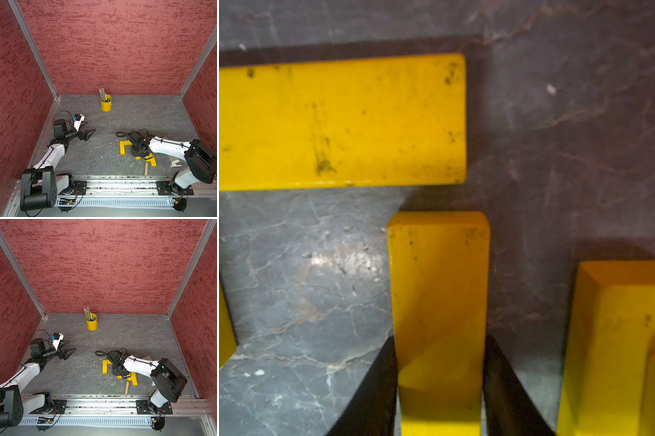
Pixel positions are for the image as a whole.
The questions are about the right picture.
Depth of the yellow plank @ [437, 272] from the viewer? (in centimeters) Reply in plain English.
Relative to the camera, the yellow plank @ [437, 272] sits at a depth of 7.5 cm.
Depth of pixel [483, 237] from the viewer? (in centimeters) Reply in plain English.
Relative to the camera, pixel [483, 237] sits at a depth of 7.2 cm.
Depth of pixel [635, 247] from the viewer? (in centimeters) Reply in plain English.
Relative to the camera, pixel [635, 247] sits at a depth of 8.5 cm.
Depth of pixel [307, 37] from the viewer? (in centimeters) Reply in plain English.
Relative to the camera, pixel [307, 37] sits at a depth of 7.2 cm.
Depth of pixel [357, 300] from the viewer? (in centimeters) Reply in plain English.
Relative to the camera, pixel [357, 300] sits at a depth of 9.5 cm.
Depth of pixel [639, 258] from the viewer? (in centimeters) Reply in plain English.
Relative to the camera, pixel [639, 258] sits at a depth of 8.6 cm.
